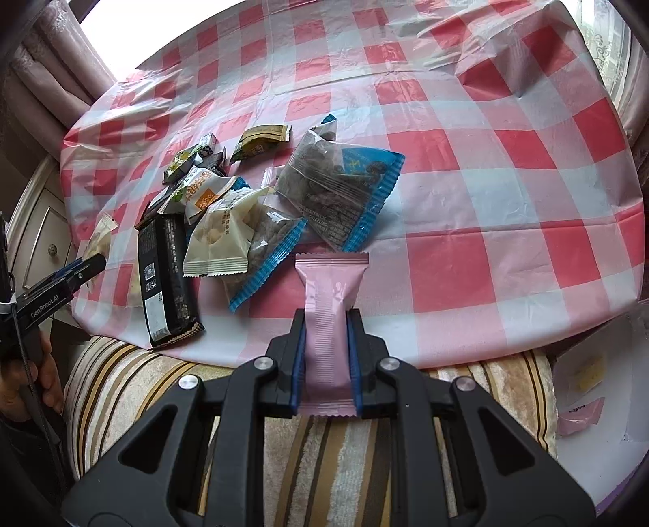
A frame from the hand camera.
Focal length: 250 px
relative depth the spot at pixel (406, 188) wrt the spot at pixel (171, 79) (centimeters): -19.5
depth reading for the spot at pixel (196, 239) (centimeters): 16.9
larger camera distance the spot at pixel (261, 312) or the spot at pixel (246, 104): spot at pixel (246, 104)
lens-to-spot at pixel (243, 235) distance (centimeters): 16.4
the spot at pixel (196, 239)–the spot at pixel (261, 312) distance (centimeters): 7.3
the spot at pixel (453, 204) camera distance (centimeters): 16.7
